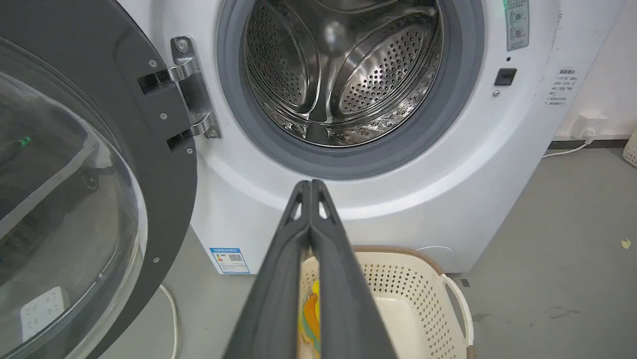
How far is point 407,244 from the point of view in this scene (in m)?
0.496

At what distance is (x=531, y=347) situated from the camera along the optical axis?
46.2cm

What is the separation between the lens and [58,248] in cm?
25.3

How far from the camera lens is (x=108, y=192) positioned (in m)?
0.258

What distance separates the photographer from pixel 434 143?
37.6cm

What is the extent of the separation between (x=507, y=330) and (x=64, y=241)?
2.519ft

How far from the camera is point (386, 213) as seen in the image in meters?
0.443

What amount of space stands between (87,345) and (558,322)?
80.6cm

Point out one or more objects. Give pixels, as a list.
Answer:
- toy [309,314]

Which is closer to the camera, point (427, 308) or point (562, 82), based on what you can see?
point (562, 82)

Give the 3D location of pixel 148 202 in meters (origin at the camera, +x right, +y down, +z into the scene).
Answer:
(-0.202, 0.036, 0.292)

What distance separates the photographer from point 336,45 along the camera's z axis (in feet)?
2.067

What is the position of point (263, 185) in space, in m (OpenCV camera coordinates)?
(-0.093, 0.023, 0.437)

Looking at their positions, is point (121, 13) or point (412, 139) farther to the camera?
point (412, 139)

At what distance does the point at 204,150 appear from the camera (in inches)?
15.15

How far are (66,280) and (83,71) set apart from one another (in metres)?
0.230

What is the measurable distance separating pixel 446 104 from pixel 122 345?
0.790 meters

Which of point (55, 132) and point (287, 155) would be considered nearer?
point (55, 132)
